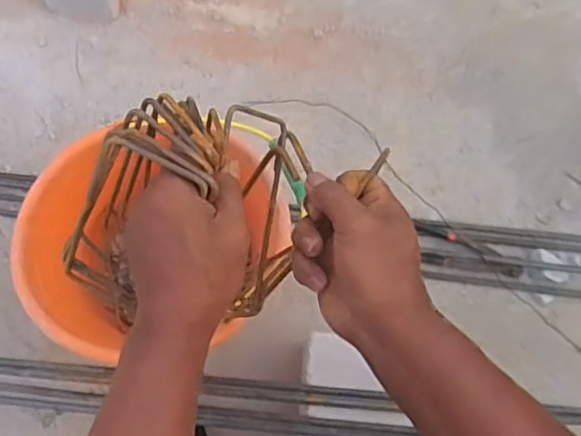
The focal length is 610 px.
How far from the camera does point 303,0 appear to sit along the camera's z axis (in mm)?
1170

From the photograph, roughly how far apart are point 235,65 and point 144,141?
2.506ft

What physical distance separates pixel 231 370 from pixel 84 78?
0.587 metres

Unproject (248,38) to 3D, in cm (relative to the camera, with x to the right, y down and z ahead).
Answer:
(-8.1, -34.1, 111.9)

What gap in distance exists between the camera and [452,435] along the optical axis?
1.260 ft

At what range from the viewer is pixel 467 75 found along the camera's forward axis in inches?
43.97

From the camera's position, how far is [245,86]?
1073mm

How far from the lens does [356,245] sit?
1.314ft

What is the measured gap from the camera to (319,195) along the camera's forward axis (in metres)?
0.433

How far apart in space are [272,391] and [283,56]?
604 millimetres

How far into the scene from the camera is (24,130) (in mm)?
1032

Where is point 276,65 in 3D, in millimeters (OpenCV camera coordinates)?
(-28, -280, 1092)

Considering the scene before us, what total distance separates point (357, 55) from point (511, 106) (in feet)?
0.940

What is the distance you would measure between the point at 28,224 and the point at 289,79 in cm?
55.4

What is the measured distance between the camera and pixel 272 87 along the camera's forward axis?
1.074m

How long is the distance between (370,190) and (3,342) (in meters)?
0.662

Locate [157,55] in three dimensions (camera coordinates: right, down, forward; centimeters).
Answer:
(-24.9, -30.5, 110.0)

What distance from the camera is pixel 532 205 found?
1.022 meters
